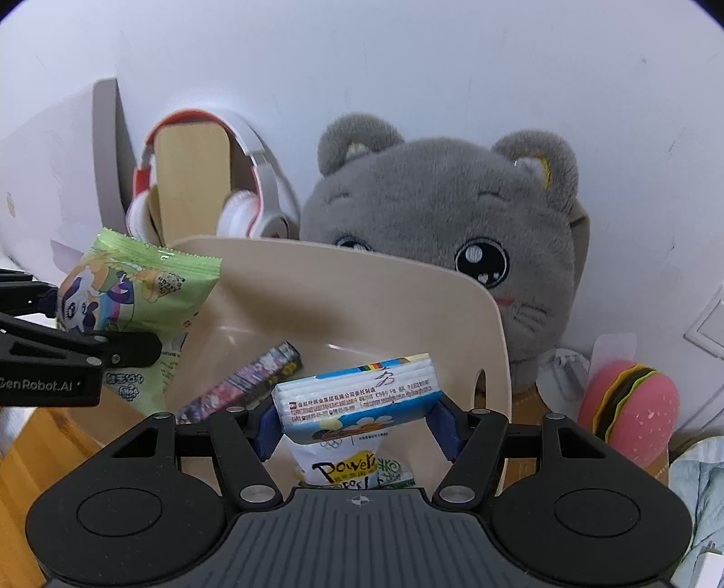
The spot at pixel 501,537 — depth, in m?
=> 0.044 m
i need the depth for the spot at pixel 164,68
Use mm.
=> 270 mm
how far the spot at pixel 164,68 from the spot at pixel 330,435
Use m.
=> 0.431 m
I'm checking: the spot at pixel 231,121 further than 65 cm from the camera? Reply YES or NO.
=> NO
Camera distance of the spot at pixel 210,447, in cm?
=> 8.3 cm
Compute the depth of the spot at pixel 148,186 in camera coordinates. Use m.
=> 0.370 m
